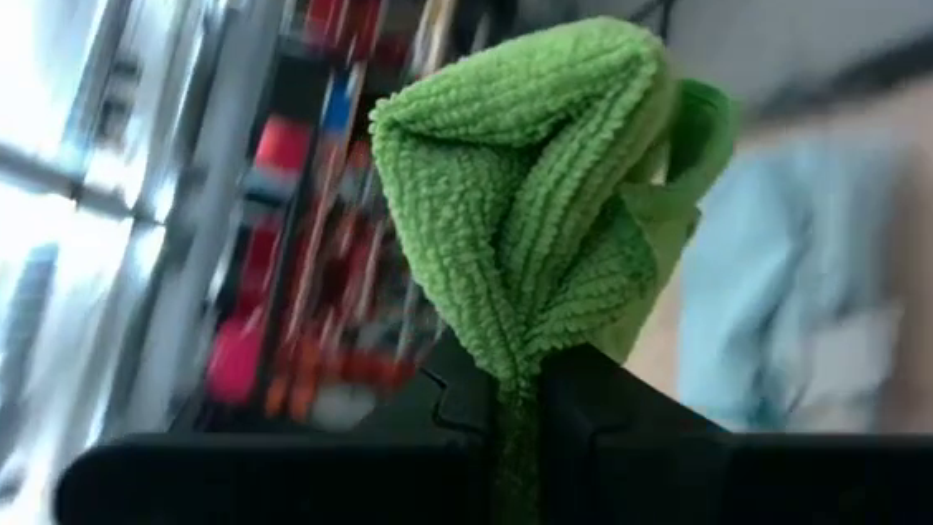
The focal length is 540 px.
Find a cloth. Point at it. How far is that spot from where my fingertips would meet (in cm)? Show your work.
Where the fingertips would meet: pixel (495, 322), depth ≈ 10.9 cm
Cloth: pixel (789, 317), depth ≈ 29.9 cm
Forward = object depth - fingertip depth = 29.9 - 10.9 = 19.0 cm
Right of the fingertips ≈ 18.4 cm
Down from the fingertips ≈ 3.0 cm
Total distance = sqrt(forward^2 + right^2 + down^2) = sqrt(19.0^2 + 18.4^2 + 3.0^2) = 26.6 cm
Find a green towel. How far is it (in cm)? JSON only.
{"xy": [525, 143], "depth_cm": 8.0}
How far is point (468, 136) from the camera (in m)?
0.081
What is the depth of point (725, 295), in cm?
35.2
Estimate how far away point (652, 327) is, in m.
0.499
